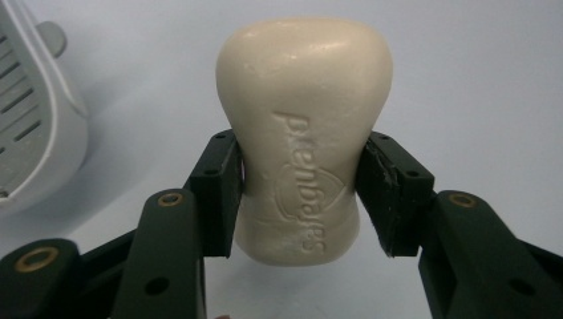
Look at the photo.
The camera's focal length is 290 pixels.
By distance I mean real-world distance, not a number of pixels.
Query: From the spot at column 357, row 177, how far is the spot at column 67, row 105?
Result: 0.13 m
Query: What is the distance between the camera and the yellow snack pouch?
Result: I can't tell, because I don't see any yellow snack pouch.
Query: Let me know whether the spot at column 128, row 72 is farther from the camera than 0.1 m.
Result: Yes
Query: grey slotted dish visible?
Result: Yes
